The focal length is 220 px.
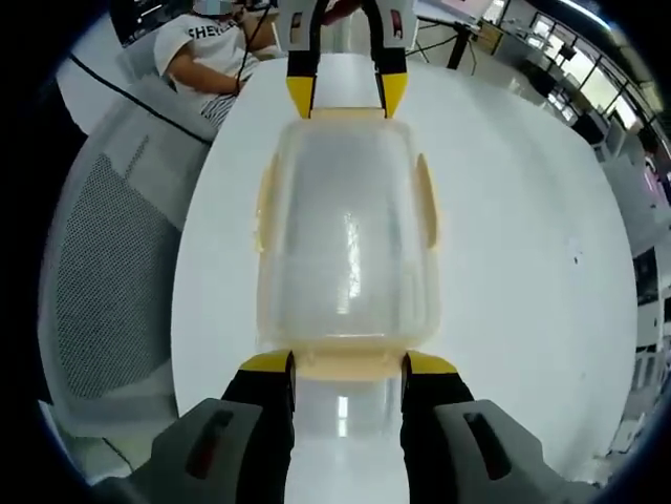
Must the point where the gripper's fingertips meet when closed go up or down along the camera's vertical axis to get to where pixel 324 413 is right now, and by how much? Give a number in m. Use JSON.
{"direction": "down", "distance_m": 0.091}

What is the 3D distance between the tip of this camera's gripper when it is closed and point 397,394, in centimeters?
9.6

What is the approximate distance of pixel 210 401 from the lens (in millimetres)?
53

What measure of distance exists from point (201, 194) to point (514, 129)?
1.845 feet

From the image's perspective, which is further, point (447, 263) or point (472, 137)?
point (472, 137)

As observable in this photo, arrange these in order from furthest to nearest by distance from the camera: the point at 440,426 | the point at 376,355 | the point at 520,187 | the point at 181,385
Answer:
the point at 520,187 > the point at 181,385 > the point at 376,355 > the point at 440,426

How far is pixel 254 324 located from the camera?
0.19 m

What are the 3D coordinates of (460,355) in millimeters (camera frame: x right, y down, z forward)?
(117, 100, 185)

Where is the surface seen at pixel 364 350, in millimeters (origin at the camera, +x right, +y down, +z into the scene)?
(11, 50, 109)

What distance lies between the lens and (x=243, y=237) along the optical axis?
0.715 ft

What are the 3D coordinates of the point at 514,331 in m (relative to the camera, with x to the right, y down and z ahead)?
(0.197, 0.088, 0.190)

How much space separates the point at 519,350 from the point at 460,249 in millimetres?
147

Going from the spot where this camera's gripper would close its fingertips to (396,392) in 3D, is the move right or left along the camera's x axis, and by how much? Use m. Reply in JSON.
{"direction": "right", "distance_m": 0.038}

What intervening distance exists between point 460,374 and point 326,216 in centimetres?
20.4

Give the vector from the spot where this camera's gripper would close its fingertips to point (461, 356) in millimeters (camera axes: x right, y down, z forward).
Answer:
(107, 46, 56)

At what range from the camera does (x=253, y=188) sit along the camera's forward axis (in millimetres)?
236

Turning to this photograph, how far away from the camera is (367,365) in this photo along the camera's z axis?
0.11 m

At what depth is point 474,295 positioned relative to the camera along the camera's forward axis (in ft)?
0.66

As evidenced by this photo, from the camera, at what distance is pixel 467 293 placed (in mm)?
203

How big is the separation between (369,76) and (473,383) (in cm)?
50.1

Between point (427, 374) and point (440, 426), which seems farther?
point (427, 374)

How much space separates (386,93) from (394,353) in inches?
7.09

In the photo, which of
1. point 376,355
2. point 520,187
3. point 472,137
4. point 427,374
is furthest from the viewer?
point 472,137

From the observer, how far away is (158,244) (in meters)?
0.21

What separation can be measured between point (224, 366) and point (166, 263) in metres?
0.16

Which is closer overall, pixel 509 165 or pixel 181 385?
pixel 181 385

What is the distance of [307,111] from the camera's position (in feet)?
0.50
